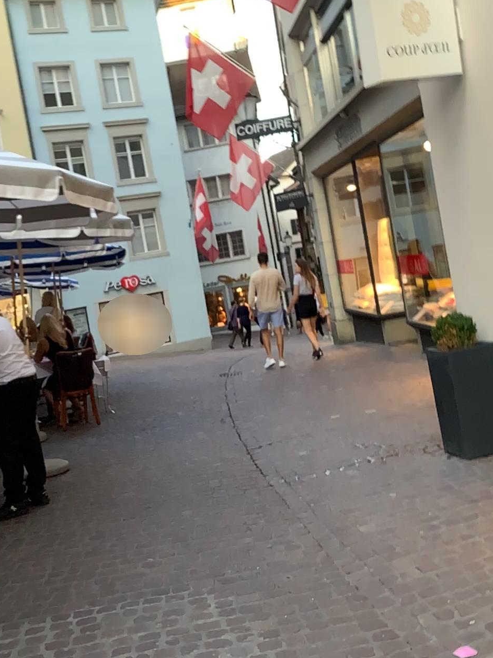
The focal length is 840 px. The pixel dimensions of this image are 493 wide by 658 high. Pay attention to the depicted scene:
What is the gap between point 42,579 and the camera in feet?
14.5

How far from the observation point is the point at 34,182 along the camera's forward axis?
3766 mm

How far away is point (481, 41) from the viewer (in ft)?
15.9

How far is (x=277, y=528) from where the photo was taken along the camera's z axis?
4.64 meters

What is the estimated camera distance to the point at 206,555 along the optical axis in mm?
4379

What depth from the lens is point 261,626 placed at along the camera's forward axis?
3.46 metres

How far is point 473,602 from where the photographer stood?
3.35 meters
